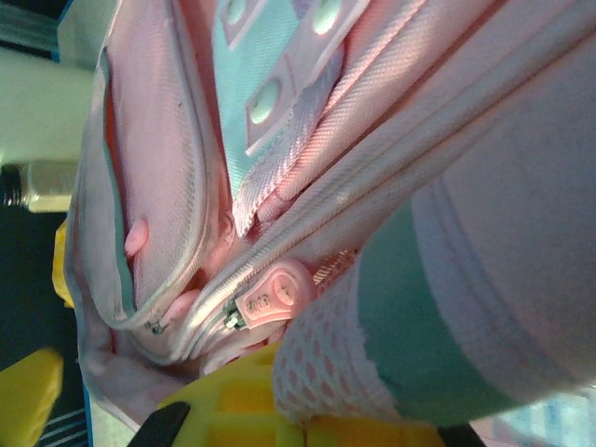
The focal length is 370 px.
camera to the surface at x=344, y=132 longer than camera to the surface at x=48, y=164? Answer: No.
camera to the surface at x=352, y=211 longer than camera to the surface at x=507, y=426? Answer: No.
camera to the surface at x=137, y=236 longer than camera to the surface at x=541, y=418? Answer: Yes.
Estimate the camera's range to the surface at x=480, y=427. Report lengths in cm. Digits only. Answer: 15.5
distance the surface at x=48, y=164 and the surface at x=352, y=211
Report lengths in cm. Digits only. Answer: 40.4
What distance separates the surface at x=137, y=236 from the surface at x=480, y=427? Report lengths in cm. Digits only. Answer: 18.6
